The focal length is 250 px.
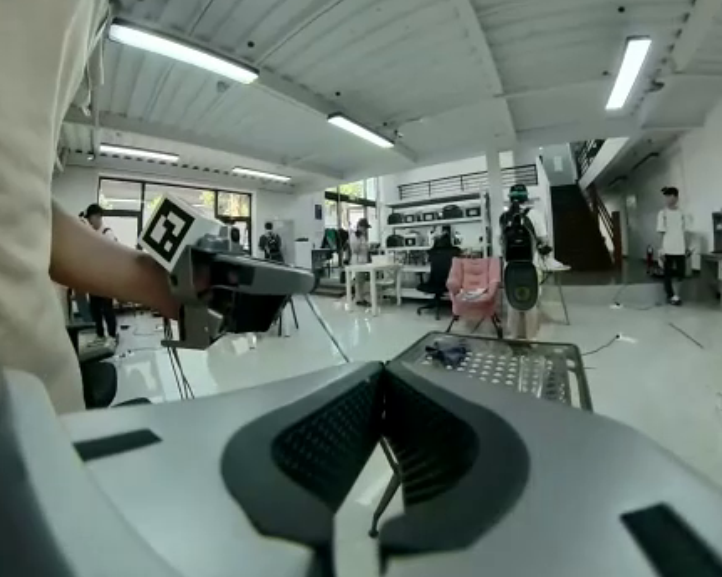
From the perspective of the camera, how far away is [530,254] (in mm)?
1949

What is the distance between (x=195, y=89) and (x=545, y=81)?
13.051ft

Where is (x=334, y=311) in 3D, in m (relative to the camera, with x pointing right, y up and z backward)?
(-0.447, -0.379, -4.279)

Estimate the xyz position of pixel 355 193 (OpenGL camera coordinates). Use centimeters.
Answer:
(-13.8, 207.2, -532.1)

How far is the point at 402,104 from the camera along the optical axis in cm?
263.5

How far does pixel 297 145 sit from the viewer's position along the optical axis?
12.460 ft

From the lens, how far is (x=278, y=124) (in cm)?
309.4

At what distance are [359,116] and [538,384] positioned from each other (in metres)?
3.550

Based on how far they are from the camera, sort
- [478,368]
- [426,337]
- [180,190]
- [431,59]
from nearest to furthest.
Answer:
1. [478,368]
2. [426,337]
3. [431,59]
4. [180,190]

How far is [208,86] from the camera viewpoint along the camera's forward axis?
2.033m

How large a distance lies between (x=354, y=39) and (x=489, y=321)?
350.8 cm

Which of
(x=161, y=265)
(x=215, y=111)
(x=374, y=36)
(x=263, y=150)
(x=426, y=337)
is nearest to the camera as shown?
(x=161, y=265)

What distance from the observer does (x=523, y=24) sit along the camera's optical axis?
1.111 m

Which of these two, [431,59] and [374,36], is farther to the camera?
[431,59]

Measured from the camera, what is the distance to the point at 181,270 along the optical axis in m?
0.238

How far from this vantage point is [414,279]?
4450 mm

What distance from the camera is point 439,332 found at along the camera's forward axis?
1.133 m

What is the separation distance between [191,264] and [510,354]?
97.0cm

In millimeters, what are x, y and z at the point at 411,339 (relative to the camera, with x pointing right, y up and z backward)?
(564, -593, -2884)

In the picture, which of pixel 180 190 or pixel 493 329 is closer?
pixel 493 329

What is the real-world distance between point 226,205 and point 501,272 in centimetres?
570.5

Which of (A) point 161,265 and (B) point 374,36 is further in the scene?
(B) point 374,36

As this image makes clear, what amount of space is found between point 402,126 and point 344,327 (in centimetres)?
300.6
